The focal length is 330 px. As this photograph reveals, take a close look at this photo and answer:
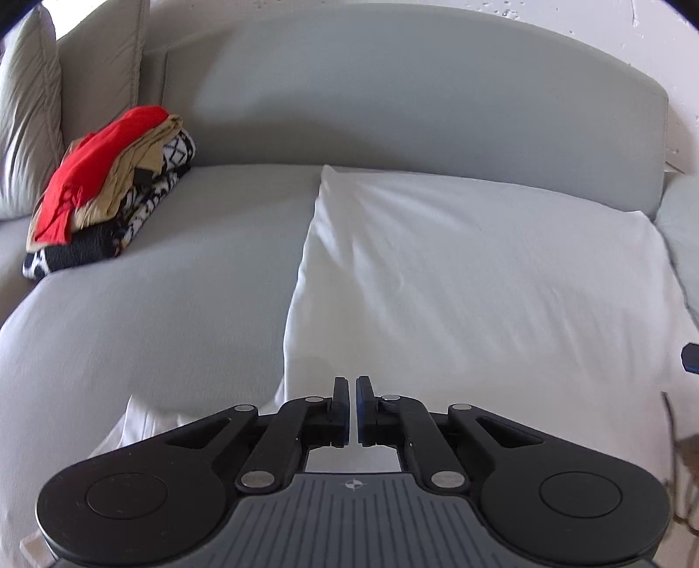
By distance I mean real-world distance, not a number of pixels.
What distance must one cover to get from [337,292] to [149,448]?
0.592ft

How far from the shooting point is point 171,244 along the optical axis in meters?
0.29

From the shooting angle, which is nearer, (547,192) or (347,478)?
(347,478)

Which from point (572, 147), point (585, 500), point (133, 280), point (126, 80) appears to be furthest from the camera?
point (126, 80)

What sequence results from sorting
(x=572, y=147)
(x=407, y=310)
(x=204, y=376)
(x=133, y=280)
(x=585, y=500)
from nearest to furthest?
(x=585, y=500)
(x=204, y=376)
(x=407, y=310)
(x=133, y=280)
(x=572, y=147)

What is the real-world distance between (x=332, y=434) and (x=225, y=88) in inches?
21.26

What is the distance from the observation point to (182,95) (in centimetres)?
42.5

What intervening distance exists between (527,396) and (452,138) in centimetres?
33.8

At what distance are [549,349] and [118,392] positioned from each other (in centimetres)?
30.0

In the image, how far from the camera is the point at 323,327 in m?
0.21

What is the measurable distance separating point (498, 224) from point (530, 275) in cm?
7.2

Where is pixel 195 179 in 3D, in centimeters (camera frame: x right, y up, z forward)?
(-22.8, 18.2, 39.9)

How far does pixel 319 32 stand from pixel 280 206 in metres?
0.29

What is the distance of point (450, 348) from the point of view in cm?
20.1

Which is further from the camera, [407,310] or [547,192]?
[547,192]

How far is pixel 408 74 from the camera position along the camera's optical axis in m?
0.35

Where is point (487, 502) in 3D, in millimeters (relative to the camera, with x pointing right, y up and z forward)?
(26, -38, 50)

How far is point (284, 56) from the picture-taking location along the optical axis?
36.8 centimetres

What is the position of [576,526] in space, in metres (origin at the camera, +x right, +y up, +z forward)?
(0.040, -0.040, 0.038)

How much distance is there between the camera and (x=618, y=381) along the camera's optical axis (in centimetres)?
17.2

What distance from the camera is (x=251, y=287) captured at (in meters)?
0.24

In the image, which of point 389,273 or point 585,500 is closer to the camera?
point 585,500

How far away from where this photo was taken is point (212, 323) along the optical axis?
21.7cm
